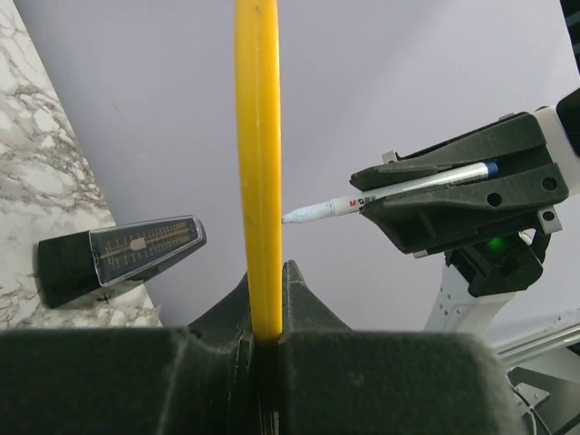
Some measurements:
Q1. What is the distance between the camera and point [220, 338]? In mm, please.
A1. 70

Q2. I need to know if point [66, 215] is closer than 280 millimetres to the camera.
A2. No

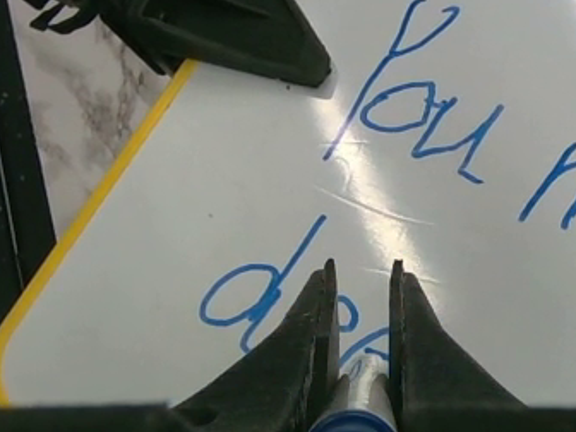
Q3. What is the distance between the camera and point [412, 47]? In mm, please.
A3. 271

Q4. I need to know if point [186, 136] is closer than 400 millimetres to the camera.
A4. Yes

